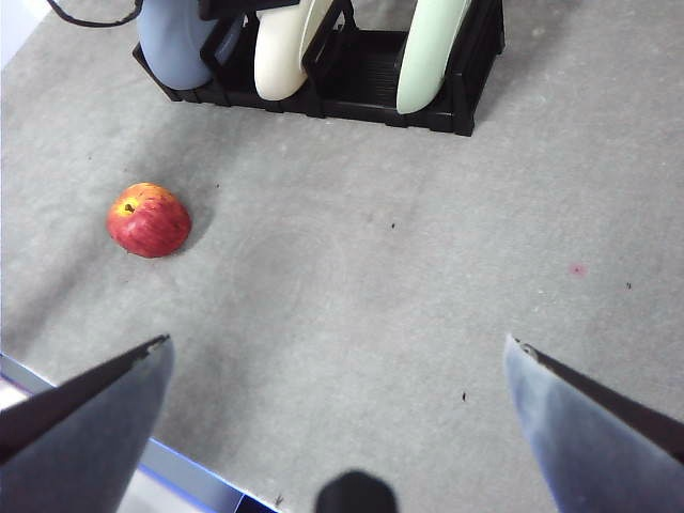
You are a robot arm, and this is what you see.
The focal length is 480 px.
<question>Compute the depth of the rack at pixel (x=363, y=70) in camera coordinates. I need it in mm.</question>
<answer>Approximately 540 millimetres.</answer>
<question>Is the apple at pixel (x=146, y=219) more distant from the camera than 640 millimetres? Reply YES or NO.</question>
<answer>NO</answer>
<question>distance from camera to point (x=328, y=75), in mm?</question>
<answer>Roughly 530 millimetres.</answer>
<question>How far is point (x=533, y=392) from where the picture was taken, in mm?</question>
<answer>It's 98 millimetres away.</answer>
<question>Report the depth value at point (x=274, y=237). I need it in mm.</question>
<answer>481 millimetres, roughly.</answer>
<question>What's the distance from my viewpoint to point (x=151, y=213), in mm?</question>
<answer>Roughly 467 millimetres from the viewpoint.</answer>
